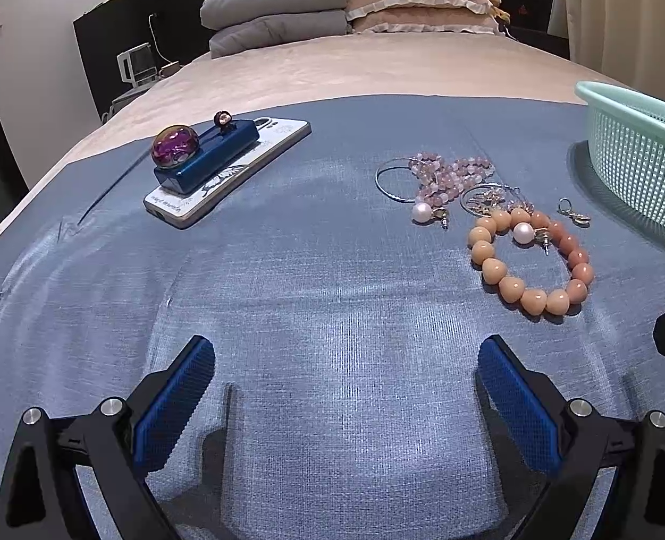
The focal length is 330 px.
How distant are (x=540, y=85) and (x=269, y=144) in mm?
450

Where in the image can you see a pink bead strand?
(452, 172)

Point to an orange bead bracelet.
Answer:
(532,267)

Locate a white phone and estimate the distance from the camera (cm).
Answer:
(234, 177), 24.6 cm

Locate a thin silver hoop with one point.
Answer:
(394, 177)

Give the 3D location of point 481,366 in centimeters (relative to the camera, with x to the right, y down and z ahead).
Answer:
(5.3, 3.6, 10.7)

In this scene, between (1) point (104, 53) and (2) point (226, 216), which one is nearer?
(2) point (226, 216)

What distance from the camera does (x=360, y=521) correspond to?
84 mm

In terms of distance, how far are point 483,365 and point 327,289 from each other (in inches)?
3.19

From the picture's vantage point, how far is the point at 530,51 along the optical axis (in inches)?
28.62

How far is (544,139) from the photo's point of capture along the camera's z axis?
251 mm

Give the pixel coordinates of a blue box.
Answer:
[210,156]

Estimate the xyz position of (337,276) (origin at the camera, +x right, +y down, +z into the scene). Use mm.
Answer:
(3, 3, 162)

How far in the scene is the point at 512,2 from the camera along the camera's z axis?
117.3 cm

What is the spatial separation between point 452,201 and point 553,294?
3.69 inches

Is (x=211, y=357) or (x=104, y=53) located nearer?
(x=211, y=357)

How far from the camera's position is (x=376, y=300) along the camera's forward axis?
0.485 ft

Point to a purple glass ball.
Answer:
[174,145]

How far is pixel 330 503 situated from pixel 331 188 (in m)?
0.189

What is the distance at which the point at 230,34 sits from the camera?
1.049 m

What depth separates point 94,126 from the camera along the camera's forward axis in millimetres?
1555

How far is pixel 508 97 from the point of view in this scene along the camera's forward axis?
33.7 centimetres

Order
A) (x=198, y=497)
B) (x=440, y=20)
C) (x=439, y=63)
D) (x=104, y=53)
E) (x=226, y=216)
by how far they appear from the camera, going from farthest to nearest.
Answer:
(x=104, y=53), (x=440, y=20), (x=439, y=63), (x=226, y=216), (x=198, y=497)
